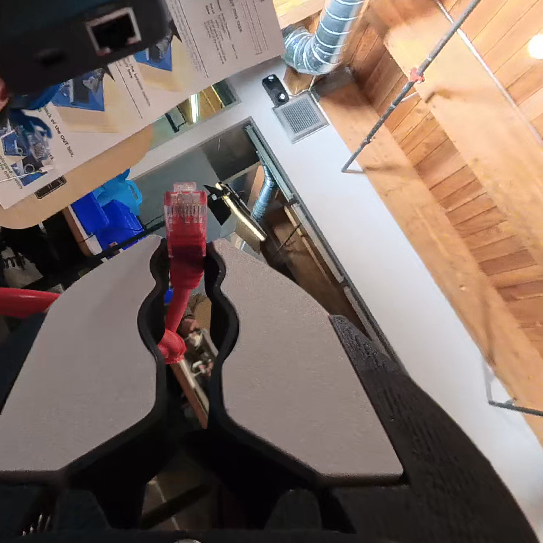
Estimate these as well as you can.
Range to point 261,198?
4932 millimetres
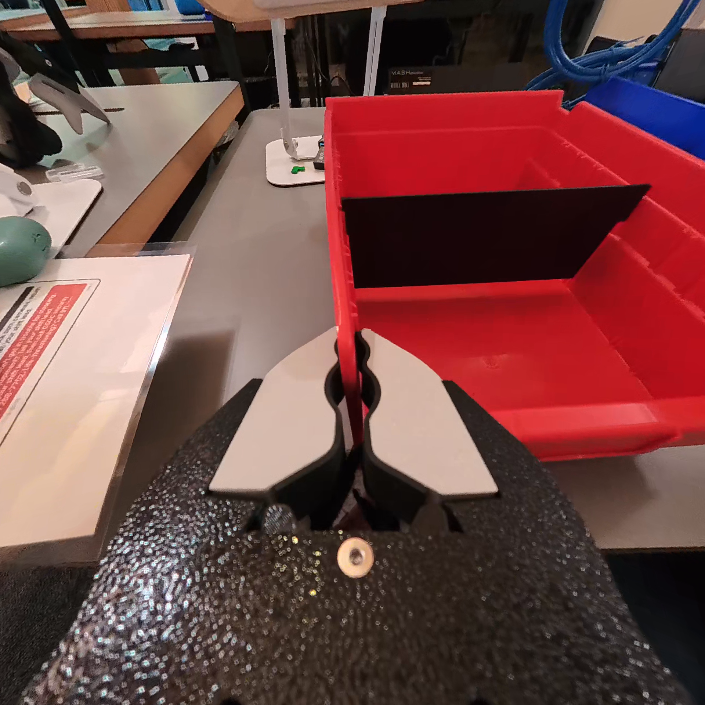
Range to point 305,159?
426 millimetres
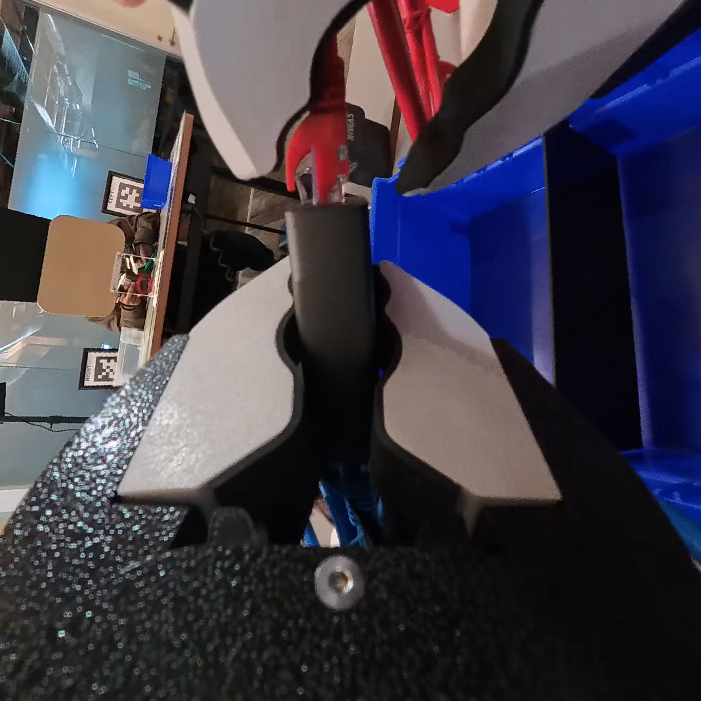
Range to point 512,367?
89 millimetres
